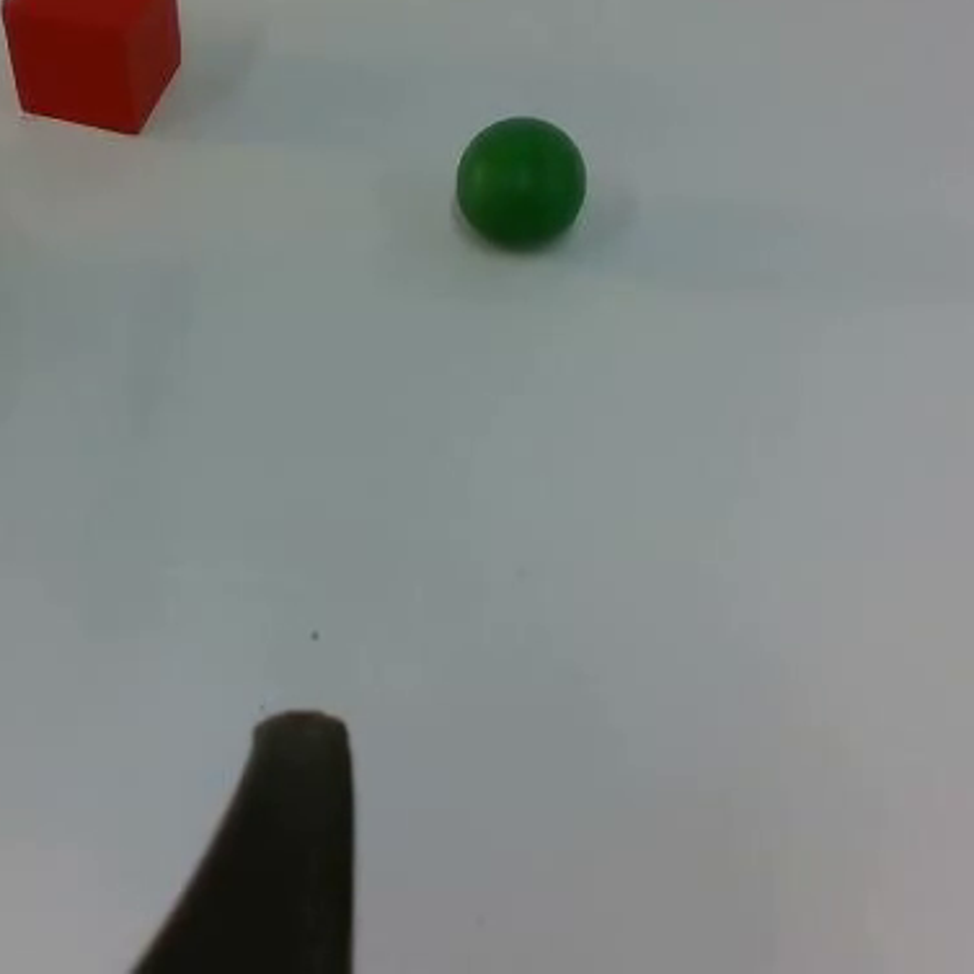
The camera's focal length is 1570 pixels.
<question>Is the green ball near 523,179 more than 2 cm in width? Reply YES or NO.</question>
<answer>YES</answer>
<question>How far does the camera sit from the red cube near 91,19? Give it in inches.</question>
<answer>21.6</answer>
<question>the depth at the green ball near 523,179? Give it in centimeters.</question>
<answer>51.4</answer>
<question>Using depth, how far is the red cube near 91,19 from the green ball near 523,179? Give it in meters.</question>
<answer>0.160</answer>
